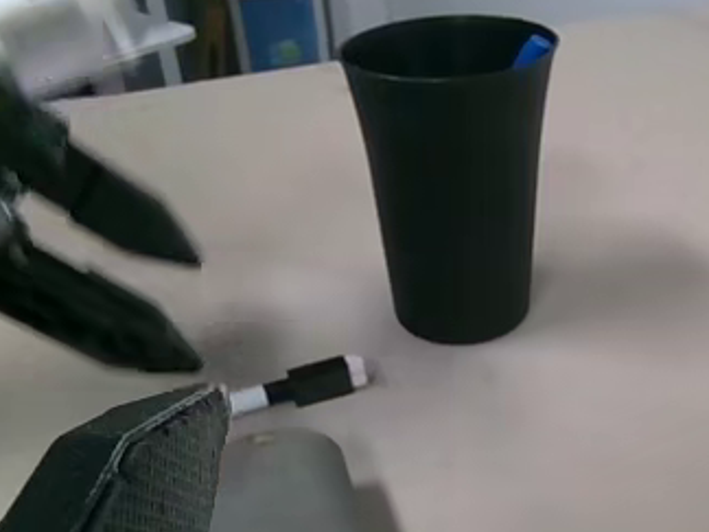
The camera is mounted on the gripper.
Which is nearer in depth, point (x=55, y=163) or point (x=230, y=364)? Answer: point (x=55, y=163)
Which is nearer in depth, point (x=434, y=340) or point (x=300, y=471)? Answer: point (x=300, y=471)
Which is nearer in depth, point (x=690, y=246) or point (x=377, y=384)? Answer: point (x=377, y=384)
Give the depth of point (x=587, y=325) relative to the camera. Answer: around 36.0 centimeters
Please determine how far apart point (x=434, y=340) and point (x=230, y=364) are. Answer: around 8.5 centimeters
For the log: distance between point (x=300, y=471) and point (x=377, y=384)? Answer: around 8.9 centimeters
